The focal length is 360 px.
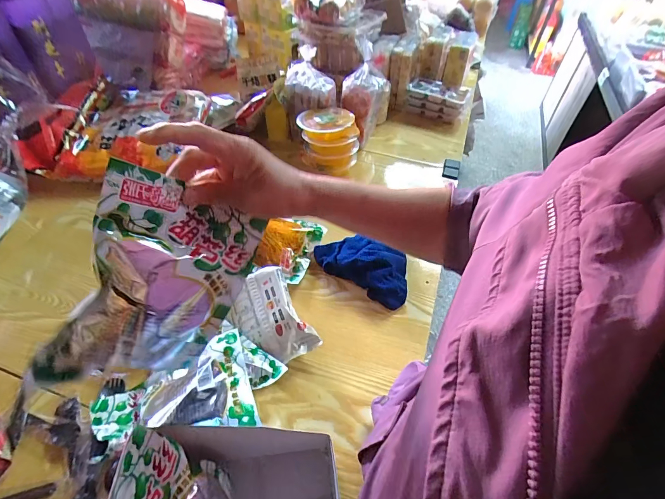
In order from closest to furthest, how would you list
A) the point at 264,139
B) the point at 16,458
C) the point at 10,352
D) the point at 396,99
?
1. the point at 16,458
2. the point at 10,352
3. the point at 264,139
4. the point at 396,99

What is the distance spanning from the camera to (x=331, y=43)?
42.02 inches

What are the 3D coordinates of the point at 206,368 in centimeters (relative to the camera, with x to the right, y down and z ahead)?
(-17.2, 16.2, 48.6)

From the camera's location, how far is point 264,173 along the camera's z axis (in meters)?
0.312

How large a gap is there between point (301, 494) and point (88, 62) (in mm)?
1149

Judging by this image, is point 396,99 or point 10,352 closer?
point 10,352

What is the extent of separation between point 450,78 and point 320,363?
3.231 feet

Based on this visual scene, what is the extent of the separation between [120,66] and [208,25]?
19.21 inches

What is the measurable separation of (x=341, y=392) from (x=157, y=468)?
0.897ft

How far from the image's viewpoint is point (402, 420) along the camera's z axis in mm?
325

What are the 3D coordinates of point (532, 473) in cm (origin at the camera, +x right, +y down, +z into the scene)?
(7.7, 8.6, 13.7)

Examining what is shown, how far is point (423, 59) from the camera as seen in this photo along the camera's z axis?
117.1 cm

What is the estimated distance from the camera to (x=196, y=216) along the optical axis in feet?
1.061

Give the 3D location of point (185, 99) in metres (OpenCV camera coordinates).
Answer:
(-0.400, -0.410, 0.971)

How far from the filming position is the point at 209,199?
0.315m

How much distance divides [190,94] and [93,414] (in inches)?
32.48

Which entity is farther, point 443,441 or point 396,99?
point 396,99

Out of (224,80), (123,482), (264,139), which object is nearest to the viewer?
(123,482)

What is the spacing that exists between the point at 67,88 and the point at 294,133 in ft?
1.880

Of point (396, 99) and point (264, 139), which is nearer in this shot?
point (264, 139)

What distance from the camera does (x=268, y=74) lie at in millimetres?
1057

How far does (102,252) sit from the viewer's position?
0.277 m

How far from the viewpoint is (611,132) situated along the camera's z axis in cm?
22.3
